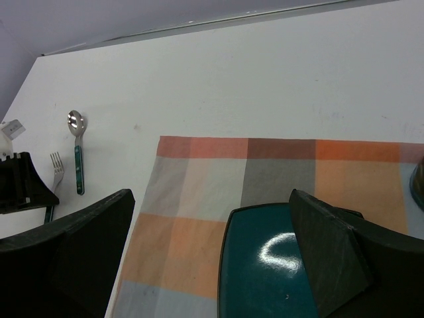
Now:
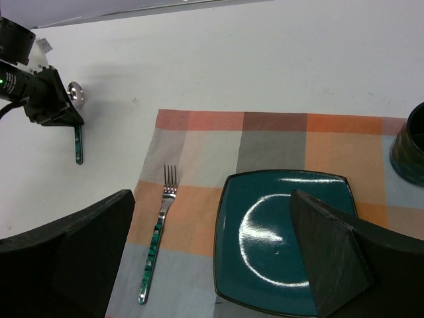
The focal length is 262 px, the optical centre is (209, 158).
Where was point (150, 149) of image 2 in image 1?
[152, 178]
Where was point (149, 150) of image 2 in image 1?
[150, 179]
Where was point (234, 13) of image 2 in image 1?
[236, 34]
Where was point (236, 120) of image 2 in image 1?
[240, 147]
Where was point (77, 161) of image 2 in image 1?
[78, 191]
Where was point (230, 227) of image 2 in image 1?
[235, 267]
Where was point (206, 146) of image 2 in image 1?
[209, 176]
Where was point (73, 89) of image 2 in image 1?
[73, 117]
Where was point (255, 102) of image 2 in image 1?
[260, 127]
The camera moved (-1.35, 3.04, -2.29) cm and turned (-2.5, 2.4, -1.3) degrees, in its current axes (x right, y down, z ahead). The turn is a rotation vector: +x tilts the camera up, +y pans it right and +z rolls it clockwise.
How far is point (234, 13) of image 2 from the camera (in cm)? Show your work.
Match in image 1: (236, 34)
Lens distortion: small
Without the rotation = (236, 34) rotated by (2.5, -2.4, 1.3) degrees = (228, 21)
Shift in y = 21 - 13 = 8 px, too small to triangulate
Depth by eye ≈ 56.8 cm
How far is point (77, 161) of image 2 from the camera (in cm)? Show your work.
Match in image 1: (78, 191)
Lens distortion: small
Without the rotation = (78, 191) rotated by (2.5, -2.4, 1.3) degrees = (64, 177)
Shift in y = 177 - 161 = 16 px
Pixels from centre = 177 - 158 = 19 px
Depth = (focal length · move down - pixels from centre · move ahead) / shift = (262 · 3.04 - 19 · (-2.29)) / 16 = (796.48 - (-43.51)) / 16 = 839.99 / 16 = 52.5 cm
